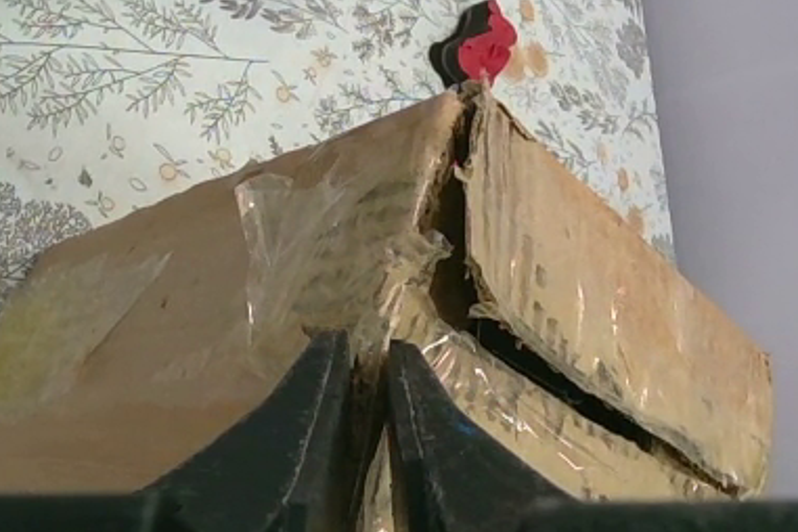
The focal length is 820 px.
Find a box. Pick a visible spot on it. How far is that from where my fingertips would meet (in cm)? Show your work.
Where the fingertips would meet: pixel (367, 358), depth ≈ 14.9 cm
Box: pixel (430, 229), depth ≈ 16.2 cm
Ahead = object depth - fingertip depth = 16.2 - 14.9 = 1.3 cm
Right of the fingertips ≈ 1.2 cm
Down from the fingertips ≈ -2.4 cm
Total distance = sqrt(ahead^2 + right^2 + down^2) = sqrt(1.3^2 + 1.2^2 + (-2.4)^2) = 3.0 cm
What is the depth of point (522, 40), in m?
0.62
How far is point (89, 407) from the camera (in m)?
0.20
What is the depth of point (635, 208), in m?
0.72
